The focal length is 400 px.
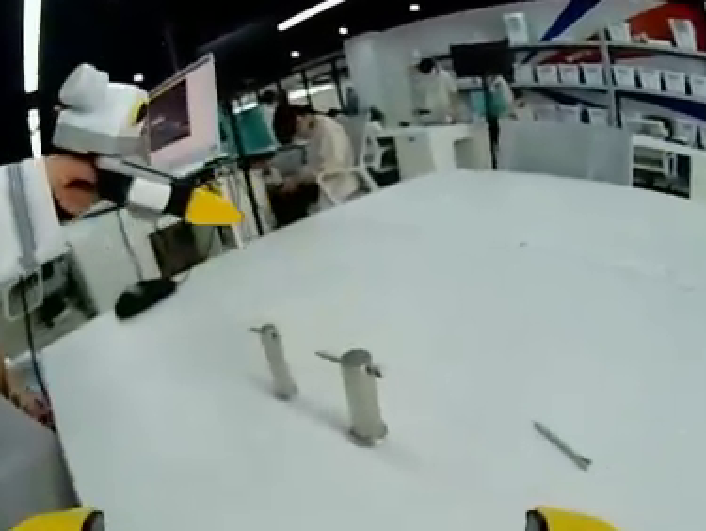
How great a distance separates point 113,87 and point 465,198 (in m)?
0.718

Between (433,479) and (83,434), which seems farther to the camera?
(83,434)

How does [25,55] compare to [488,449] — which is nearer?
[488,449]

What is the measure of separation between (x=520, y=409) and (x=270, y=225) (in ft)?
7.351

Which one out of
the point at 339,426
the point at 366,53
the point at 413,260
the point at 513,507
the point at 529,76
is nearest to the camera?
the point at 513,507

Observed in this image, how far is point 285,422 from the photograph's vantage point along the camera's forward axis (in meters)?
0.275

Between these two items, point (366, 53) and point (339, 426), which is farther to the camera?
point (366, 53)

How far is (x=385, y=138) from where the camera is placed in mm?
3907

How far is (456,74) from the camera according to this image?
3713 millimetres

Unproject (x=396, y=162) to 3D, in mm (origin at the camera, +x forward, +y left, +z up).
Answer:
(3859, -439, 1022)

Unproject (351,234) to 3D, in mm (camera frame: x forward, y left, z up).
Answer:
(697, 3, 55)

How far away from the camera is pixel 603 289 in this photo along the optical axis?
0.390 metres

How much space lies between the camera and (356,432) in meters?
0.243

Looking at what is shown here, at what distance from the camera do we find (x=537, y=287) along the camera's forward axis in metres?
0.416

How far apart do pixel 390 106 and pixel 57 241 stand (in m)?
5.861

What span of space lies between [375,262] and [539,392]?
1.065ft

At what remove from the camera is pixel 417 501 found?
7.65 inches

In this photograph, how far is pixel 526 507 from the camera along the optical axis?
17.6cm

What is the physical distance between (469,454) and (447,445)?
17 mm

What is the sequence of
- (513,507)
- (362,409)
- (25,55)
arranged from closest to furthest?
(513,507), (362,409), (25,55)

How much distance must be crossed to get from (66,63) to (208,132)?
4.267 metres

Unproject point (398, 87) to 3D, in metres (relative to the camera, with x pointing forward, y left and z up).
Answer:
(5.506, -0.720, 2.660)

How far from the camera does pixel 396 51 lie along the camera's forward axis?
542.1 centimetres
